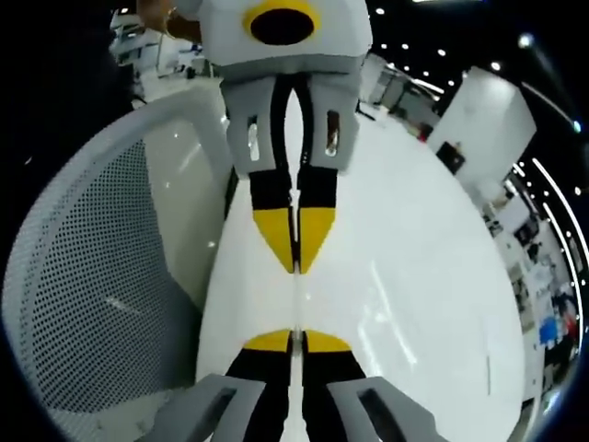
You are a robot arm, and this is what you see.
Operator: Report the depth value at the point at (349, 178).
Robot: 42.9cm
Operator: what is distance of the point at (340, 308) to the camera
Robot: 22.4cm
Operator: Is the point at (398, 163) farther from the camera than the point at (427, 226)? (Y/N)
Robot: Y
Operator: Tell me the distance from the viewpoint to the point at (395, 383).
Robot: 17.1cm
